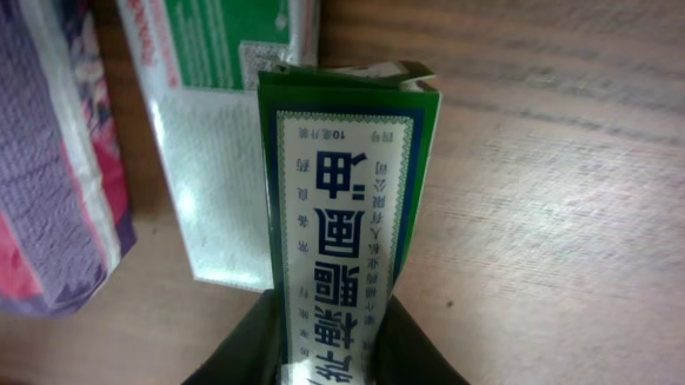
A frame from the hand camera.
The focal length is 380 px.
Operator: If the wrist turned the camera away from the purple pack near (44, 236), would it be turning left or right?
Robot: right
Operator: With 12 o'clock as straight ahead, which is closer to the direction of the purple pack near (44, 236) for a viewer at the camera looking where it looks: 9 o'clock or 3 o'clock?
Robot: 9 o'clock
